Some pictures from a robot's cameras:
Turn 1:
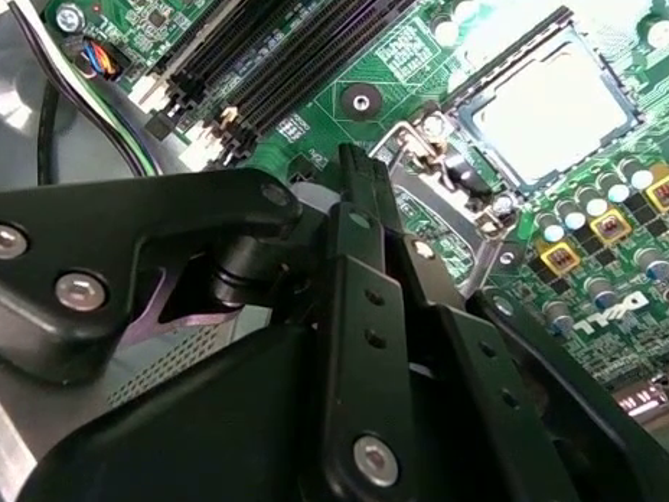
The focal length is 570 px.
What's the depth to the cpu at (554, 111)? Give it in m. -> 0.162
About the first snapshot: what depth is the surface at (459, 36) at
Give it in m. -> 0.156
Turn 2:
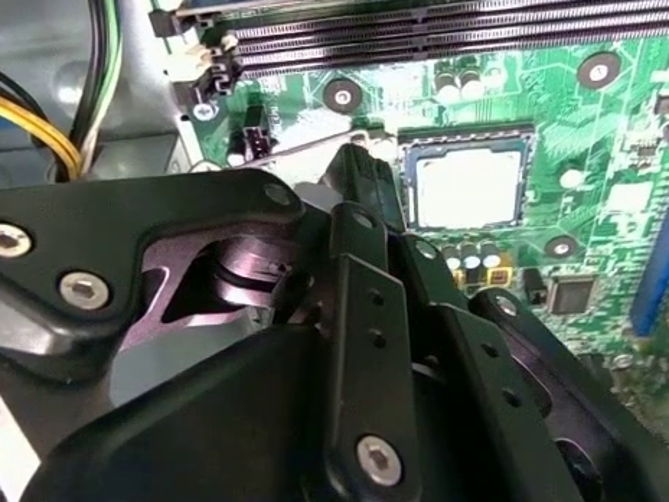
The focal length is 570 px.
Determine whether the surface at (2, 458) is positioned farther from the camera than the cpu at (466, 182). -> No.
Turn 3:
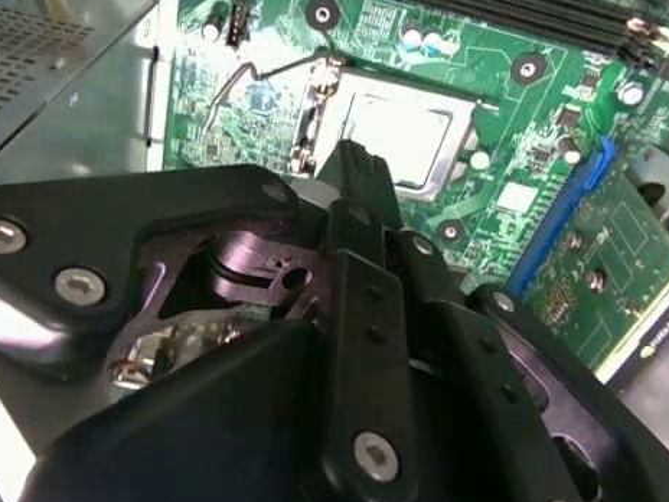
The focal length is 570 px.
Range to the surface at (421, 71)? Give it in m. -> 0.205
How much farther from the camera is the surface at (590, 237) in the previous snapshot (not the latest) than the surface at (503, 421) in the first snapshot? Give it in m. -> 0.134
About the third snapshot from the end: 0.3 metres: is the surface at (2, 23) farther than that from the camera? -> No.
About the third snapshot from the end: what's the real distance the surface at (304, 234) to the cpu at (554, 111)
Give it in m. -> 0.090
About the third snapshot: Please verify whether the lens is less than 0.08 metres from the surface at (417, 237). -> No.
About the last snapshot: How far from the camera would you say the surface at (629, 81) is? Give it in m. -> 0.204
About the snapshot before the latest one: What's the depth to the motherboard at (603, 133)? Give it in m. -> 0.183
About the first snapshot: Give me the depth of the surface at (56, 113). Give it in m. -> 0.182
